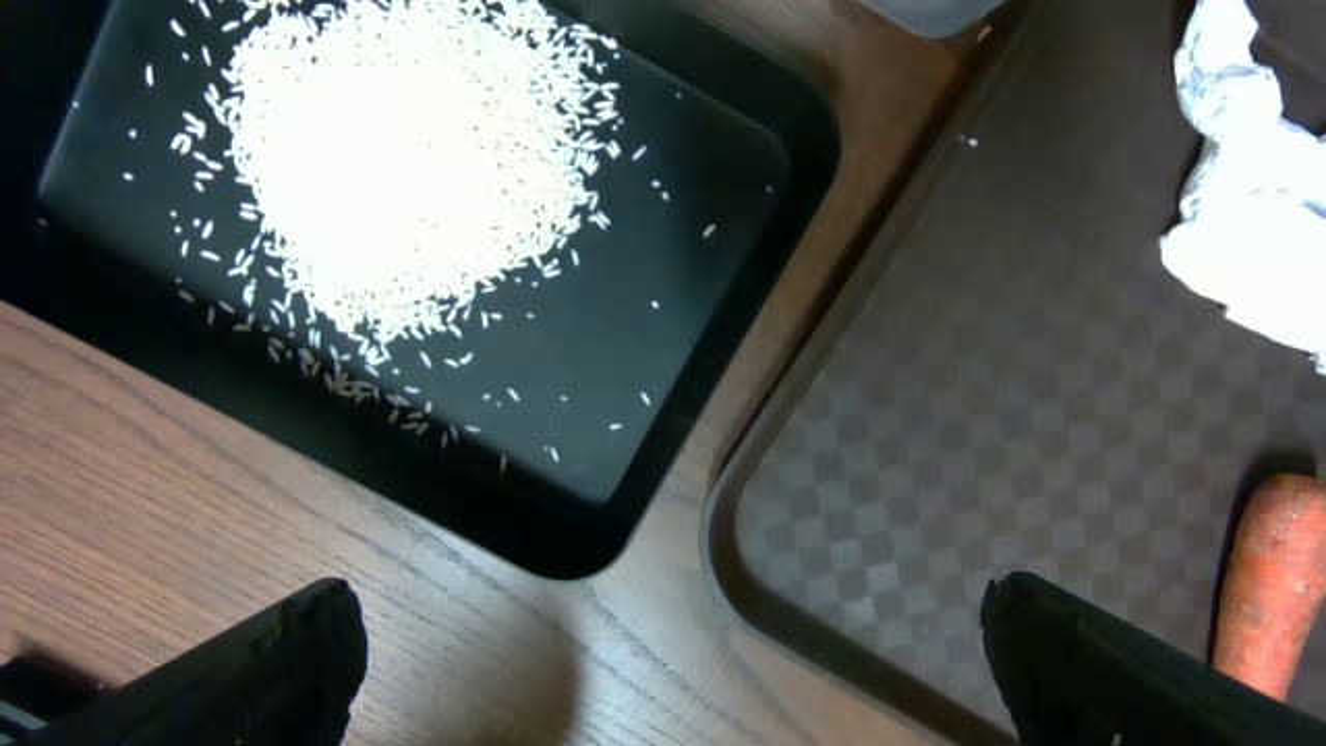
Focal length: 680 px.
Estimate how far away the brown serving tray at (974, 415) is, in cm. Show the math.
Actual size ≈ 17.4 cm
Edge pixels: (870, 251), (1235, 488)
Size in the image = √((1235 - 870)² + (488 - 251)²) = 435 px
Distance = focal length · actual size / size in the image = 680 · 17.4 / 435 = 27.2 cm
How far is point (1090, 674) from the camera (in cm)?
6.8
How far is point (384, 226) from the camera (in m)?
0.25
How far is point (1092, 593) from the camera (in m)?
0.27
